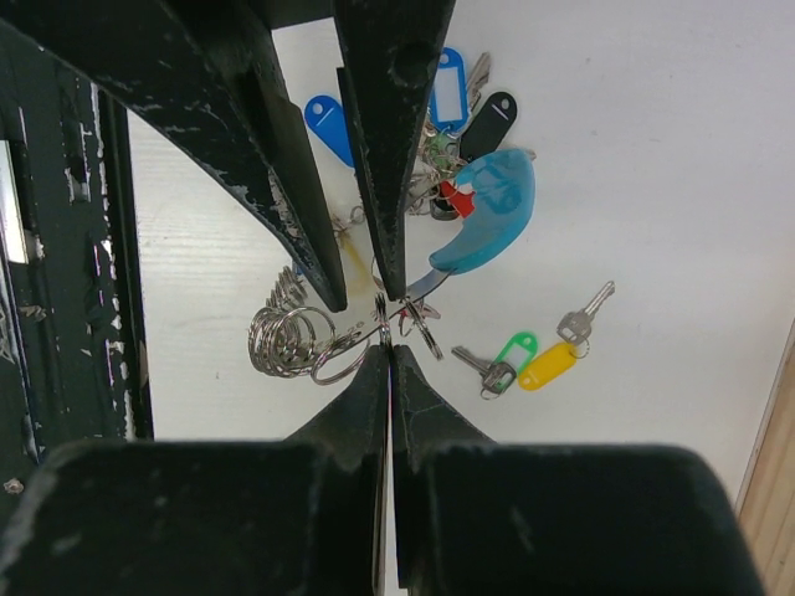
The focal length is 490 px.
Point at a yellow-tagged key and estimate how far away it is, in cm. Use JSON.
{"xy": [559, 359], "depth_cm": 35.3}
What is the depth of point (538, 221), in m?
0.32
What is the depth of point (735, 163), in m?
0.33
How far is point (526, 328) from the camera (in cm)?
34.5
